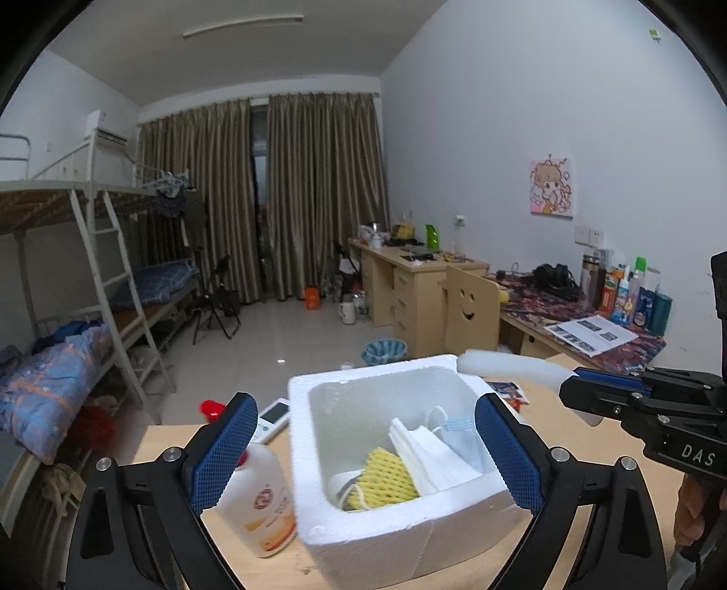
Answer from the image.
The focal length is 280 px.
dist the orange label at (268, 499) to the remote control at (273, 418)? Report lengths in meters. Approx. 0.225 m
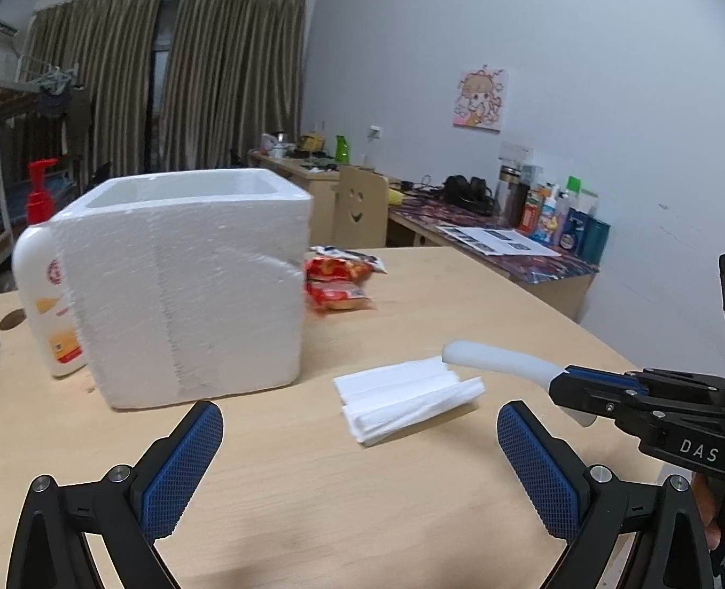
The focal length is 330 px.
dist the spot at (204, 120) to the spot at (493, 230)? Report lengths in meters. Approx. 3.125 m
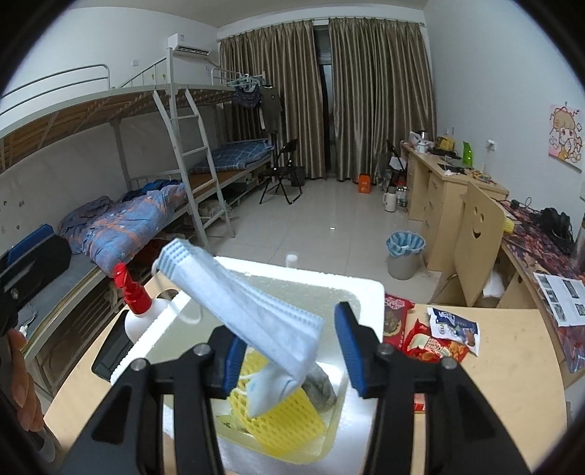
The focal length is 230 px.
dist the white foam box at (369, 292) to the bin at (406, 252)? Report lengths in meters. Approx. 1.322 m
